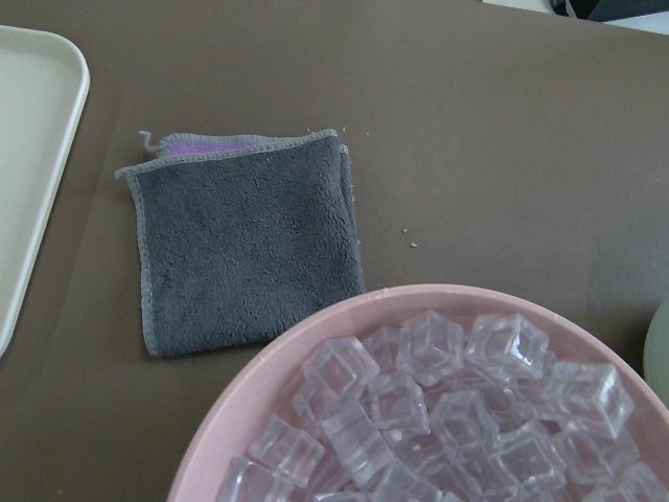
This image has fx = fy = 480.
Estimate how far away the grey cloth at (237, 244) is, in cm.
27.5
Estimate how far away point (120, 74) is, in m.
0.317
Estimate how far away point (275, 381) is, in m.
0.206
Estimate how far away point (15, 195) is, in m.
0.289
